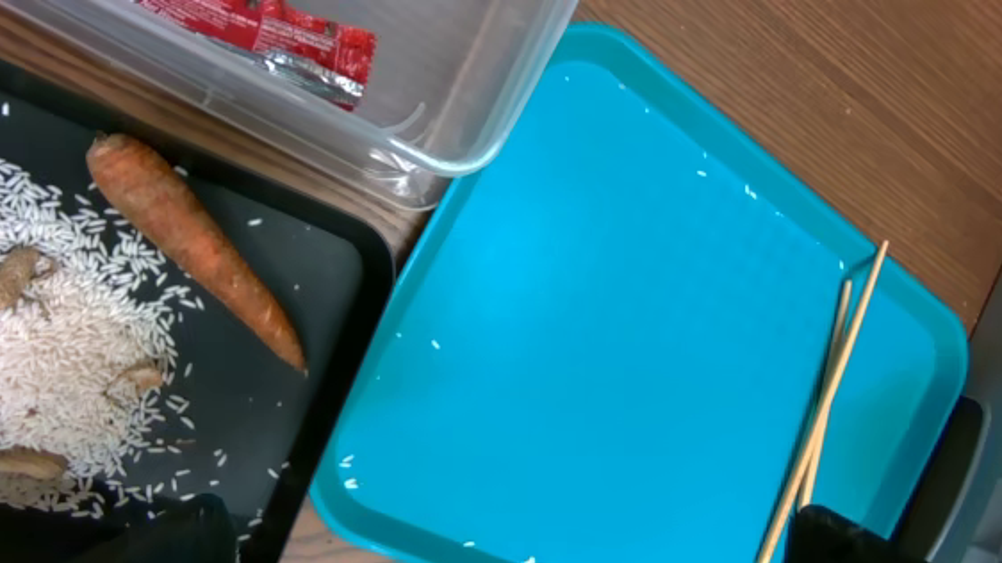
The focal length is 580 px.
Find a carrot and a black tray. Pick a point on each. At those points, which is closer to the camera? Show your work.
Carrot: pixel (143, 187), depth ~ 23.3 cm
Black tray: pixel (266, 410), depth ~ 28.4 cm
Depths: 23.3 < 28.4
Closer to the camera: carrot
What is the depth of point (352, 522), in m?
0.296
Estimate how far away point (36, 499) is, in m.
0.256
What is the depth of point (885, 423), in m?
0.430
